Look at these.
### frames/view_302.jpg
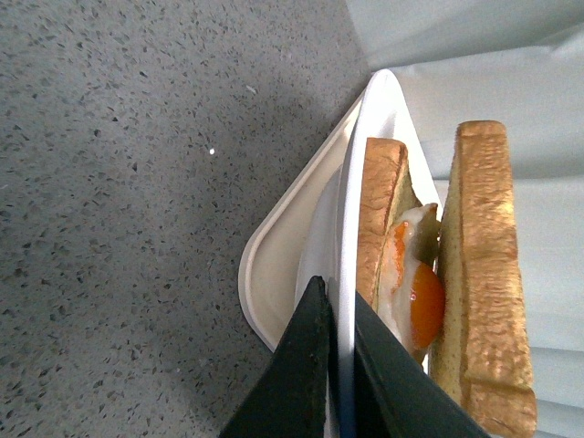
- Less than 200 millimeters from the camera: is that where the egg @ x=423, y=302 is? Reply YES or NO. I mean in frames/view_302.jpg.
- YES.
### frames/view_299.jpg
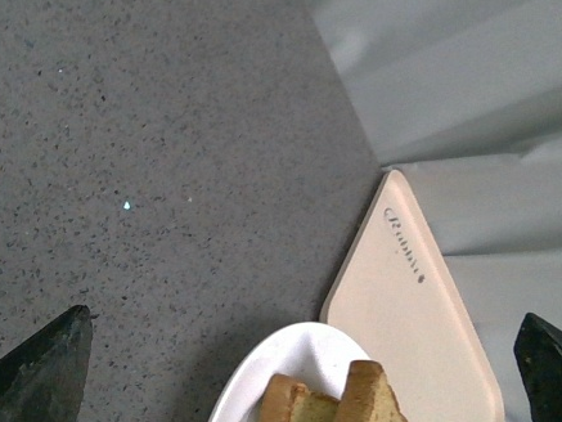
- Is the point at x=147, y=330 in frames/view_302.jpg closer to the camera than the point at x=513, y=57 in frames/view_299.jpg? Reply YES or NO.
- YES.
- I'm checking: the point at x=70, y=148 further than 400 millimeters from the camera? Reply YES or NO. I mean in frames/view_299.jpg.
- NO.
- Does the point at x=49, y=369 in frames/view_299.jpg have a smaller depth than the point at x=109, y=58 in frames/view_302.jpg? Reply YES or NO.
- YES.
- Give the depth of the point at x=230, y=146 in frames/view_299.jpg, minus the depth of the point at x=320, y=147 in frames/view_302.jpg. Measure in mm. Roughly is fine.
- 109 millimeters.
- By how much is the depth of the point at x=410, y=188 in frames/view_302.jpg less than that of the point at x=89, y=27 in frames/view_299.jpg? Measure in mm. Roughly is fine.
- 128 millimeters.
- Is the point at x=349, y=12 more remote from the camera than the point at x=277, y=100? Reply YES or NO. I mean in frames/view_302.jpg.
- YES.
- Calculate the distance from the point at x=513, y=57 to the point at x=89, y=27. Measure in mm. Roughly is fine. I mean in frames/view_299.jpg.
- About 356 millimeters.
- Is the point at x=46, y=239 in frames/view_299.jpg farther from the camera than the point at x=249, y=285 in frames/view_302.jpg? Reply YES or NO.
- YES.
